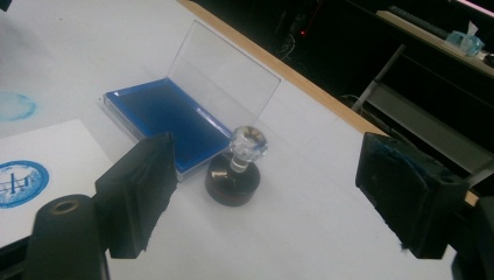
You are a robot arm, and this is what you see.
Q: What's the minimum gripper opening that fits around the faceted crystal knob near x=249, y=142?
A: 3.0 cm
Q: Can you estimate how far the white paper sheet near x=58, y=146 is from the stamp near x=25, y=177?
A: 3.9 cm
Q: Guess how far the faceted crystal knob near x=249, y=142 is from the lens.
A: 21.3 cm
